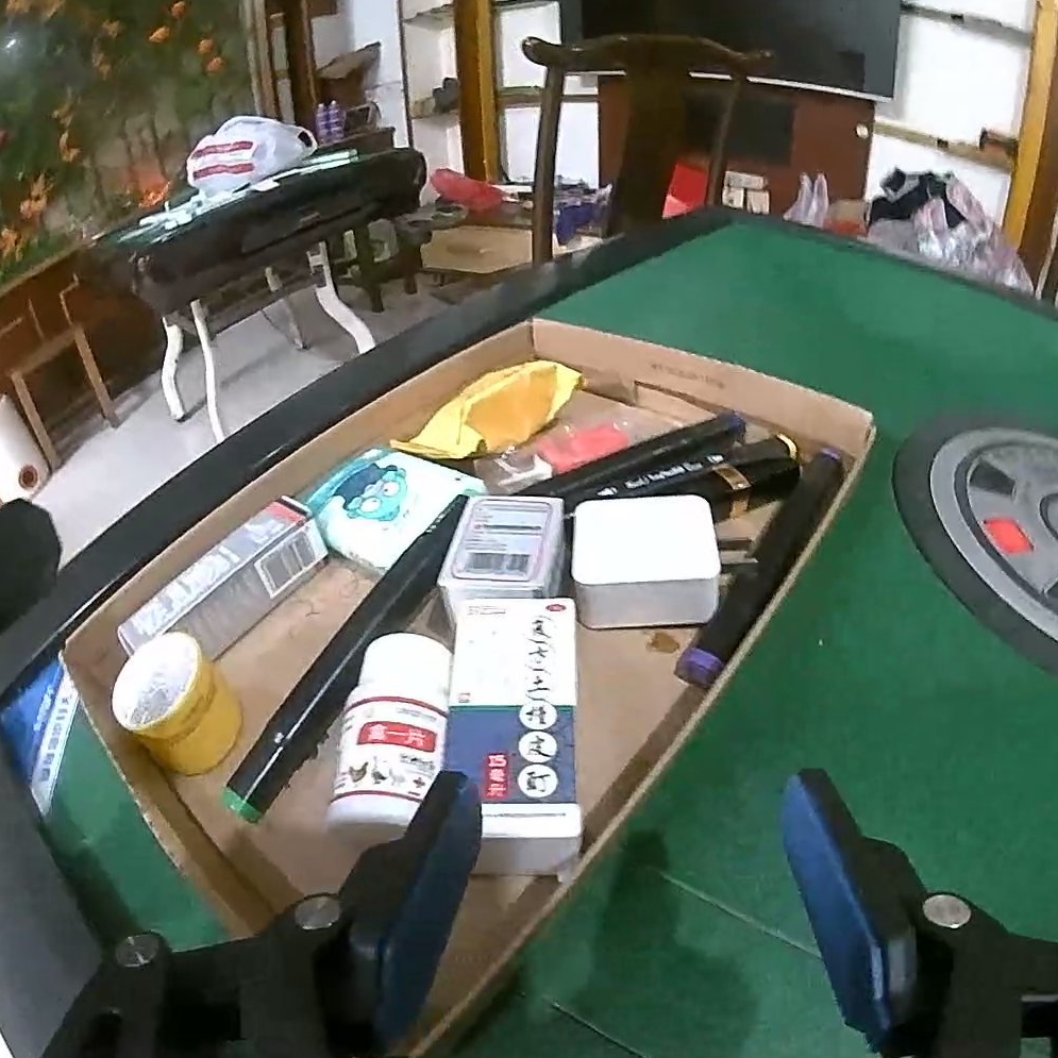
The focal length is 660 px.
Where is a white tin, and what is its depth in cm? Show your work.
Location: (645, 574)
Edges: (572, 565), (720, 560)
Size in the image = √((720 − 572)² + (565 − 560)²) = 148 px
Actual size ≈ 5.0 cm
Distance = focal length × actual size ÷ size in the image = 660 × 5.0 ÷ 148 = 22.3 cm
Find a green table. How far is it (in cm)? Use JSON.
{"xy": [978, 819], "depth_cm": 18.9}
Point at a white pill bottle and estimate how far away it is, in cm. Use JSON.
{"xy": [389, 729], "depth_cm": 16.6}
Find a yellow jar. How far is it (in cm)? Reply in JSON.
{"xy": [177, 703], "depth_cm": 17.0}
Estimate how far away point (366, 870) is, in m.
0.082
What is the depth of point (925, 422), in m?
0.352
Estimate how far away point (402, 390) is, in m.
0.300
